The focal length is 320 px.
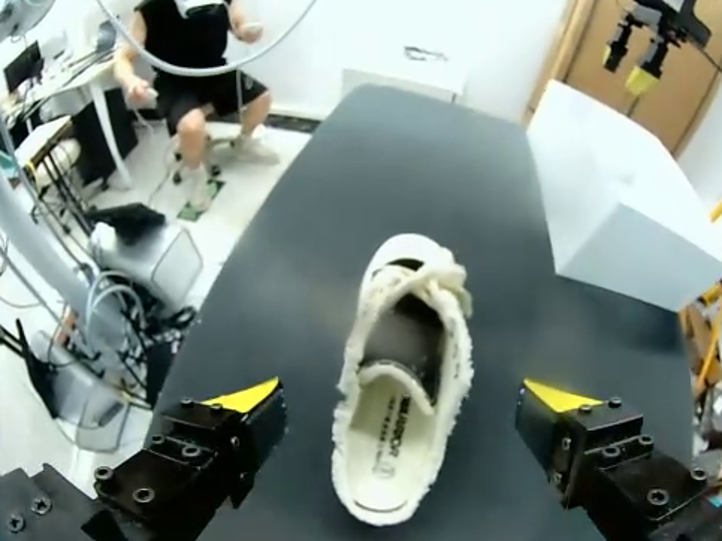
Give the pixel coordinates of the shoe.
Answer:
[392,386]

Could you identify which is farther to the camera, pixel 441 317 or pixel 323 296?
pixel 323 296

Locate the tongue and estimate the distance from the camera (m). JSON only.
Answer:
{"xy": [404, 314], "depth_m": 0.237}

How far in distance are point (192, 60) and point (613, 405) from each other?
1.399 metres

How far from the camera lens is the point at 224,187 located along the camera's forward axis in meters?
1.424

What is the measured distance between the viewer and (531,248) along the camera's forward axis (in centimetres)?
37.2

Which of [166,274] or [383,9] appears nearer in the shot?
[166,274]

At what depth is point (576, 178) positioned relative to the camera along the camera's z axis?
33.6 cm

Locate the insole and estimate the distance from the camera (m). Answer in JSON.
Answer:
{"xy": [386, 438], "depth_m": 0.218}

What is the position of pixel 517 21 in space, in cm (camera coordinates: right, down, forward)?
(59.8, -104.7, 88.5)

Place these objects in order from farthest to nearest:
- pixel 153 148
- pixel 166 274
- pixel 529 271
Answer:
pixel 153 148
pixel 166 274
pixel 529 271

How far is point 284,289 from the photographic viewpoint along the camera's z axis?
1.044 feet

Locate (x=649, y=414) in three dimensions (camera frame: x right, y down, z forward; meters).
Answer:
(0.351, 0.183, 0.238)

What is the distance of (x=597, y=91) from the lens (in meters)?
0.878

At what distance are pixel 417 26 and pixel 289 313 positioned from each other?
1.371 metres

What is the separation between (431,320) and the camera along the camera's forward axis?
0.783 feet

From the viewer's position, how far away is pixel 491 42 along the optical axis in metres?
1.011

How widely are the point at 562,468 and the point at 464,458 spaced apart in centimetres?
20.7

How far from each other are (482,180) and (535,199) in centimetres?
9.3

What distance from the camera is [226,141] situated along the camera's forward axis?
1542mm
